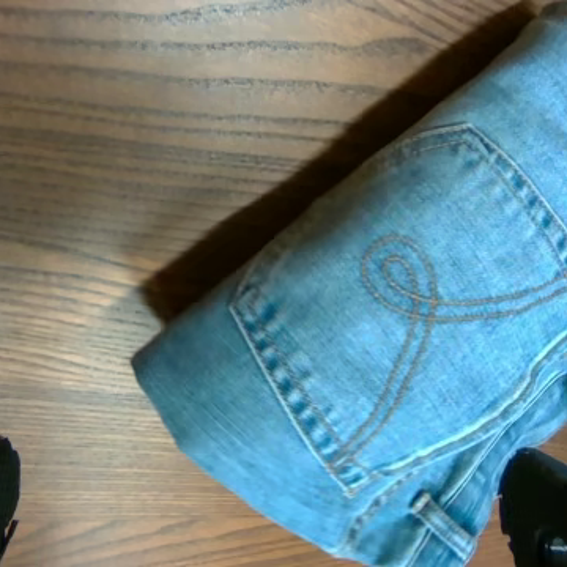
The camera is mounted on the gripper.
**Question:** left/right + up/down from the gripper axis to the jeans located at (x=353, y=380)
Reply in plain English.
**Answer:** It's 35 mm right and 45 mm down.

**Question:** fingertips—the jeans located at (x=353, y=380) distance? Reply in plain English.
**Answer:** About 103 mm.

